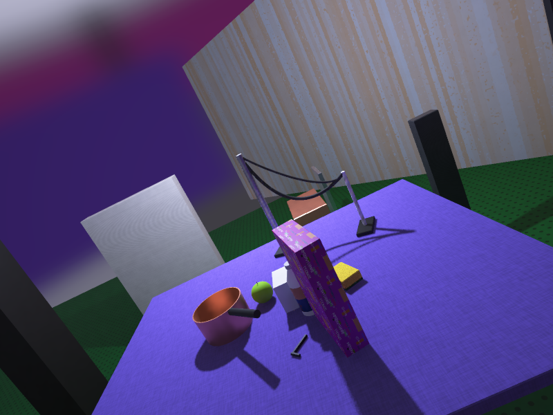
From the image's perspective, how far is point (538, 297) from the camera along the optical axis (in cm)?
72.2

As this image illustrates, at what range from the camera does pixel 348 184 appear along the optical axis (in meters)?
1.302

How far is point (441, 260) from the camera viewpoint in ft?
3.195

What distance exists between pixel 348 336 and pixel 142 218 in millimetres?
2294

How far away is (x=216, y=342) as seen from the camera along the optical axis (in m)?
1.082

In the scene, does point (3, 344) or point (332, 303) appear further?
point (3, 344)

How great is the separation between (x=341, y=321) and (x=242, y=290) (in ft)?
2.068

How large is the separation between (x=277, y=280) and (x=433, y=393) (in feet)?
1.771

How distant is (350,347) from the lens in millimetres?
804

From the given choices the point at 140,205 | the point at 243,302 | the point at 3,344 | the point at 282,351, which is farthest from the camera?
the point at 140,205

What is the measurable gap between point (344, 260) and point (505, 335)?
577 millimetres

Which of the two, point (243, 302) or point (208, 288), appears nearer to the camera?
point (243, 302)

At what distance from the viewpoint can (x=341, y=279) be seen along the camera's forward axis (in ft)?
3.445

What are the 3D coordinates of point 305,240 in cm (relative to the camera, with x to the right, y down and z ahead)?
(6.3, 7.0, 76.3)

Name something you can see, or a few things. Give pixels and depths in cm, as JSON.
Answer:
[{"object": "pot", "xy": [227, 321], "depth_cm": 106.2}, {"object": "sponge", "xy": [348, 275], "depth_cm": 105.2}, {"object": "box", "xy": [321, 286], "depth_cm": 75.8}]

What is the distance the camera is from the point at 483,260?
897 millimetres

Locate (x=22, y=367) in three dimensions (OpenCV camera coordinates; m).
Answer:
(-1.161, 0.732, 1.624)

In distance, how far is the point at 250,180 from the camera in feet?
4.648
